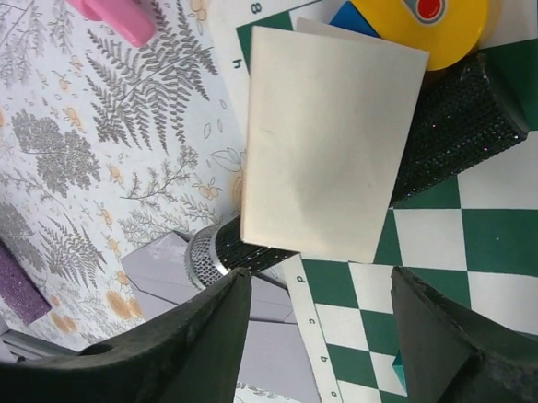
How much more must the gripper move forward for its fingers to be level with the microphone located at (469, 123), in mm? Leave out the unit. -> 42
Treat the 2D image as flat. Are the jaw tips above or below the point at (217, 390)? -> above
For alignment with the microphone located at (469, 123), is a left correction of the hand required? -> no
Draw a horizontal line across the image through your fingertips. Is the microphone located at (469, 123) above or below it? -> above
